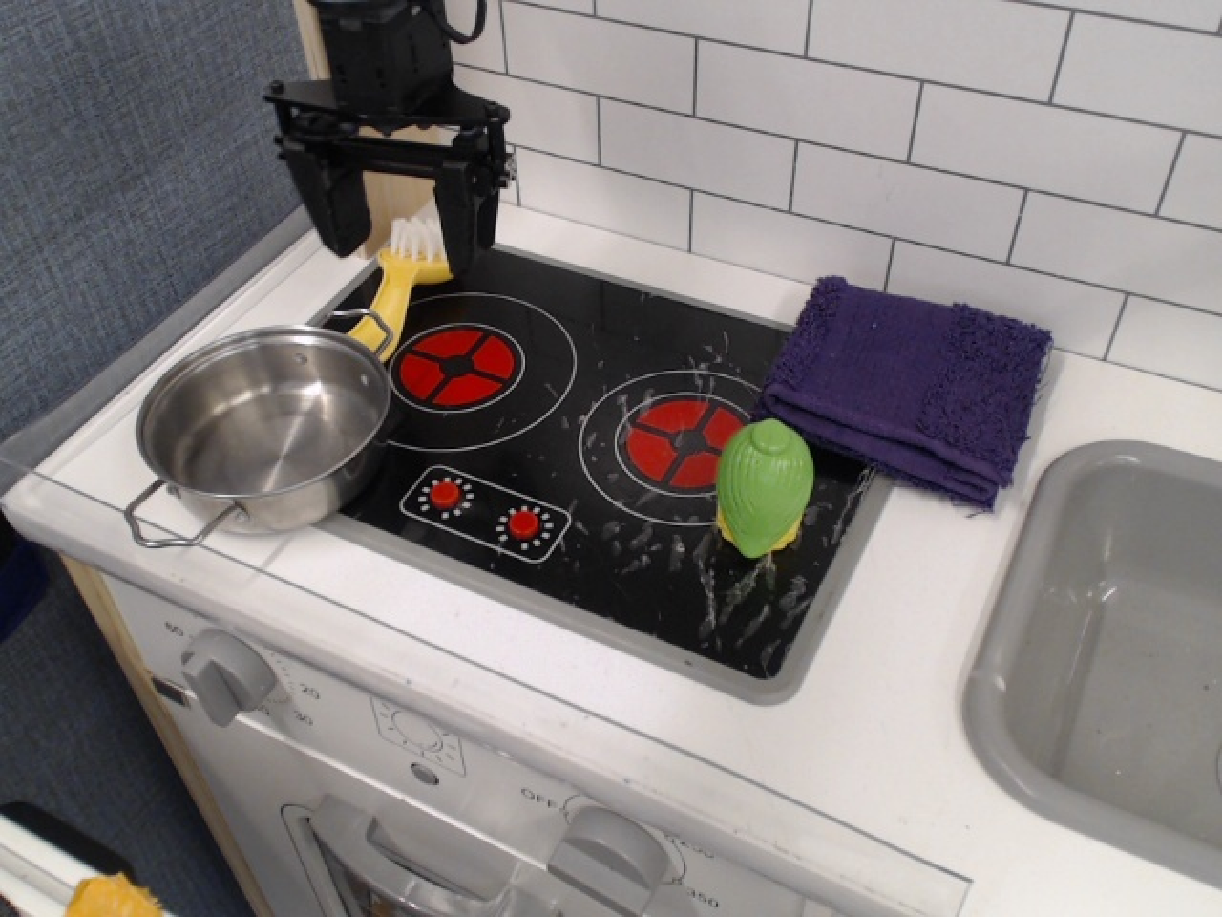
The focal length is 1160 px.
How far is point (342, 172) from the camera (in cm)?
47.4
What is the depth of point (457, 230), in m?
0.451
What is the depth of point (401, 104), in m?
0.429
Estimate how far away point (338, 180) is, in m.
0.480
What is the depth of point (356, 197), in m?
0.487
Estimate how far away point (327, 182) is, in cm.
46.5
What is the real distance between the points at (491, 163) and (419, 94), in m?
0.038
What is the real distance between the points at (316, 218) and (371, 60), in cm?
7.8
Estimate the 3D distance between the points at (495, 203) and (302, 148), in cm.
7.7
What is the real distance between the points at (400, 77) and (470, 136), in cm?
3.4
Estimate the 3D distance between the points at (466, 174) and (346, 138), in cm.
6.2
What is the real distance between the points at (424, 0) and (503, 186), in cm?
7.3
